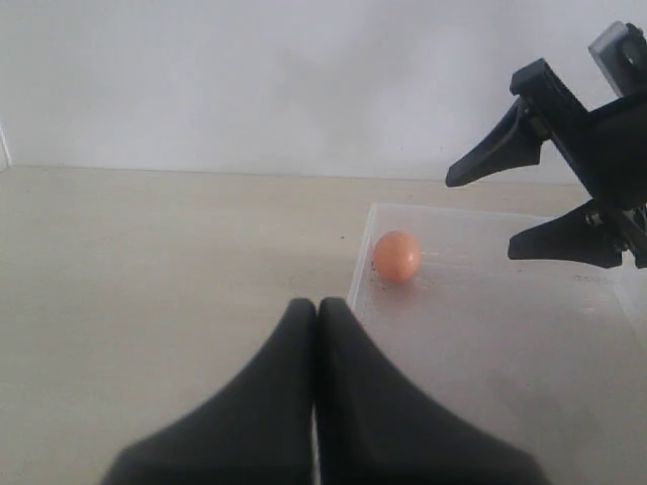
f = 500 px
Question: Give me the range from the camera to the spot at pixel x=601, y=80.
(A) 120.6 cm
(B) 60.5 cm
Answer: (B)

Question: Could you check if the spot at pixel x=500, y=84 is closer to the camera than 90 cm?
(A) No
(B) Yes
Answer: (B)

Question: Need depth of the spot at pixel x=380, y=124 from the camera.
(A) 92.3 cm
(B) 46.7 cm
(C) 33.2 cm
(D) 65.6 cm
Answer: (D)

Question: Please tell me the depth of the spot at pixel x=351, y=37 as seen from the camera.
(A) 60.4 cm
(B) 42.0 cm
Answer: (A)

Question: How far into the scene is the spot at pixel x=58, y=127, counting from the camera?
(A) 71.9 cm
(B) 43.9 cm
Answer: (A)

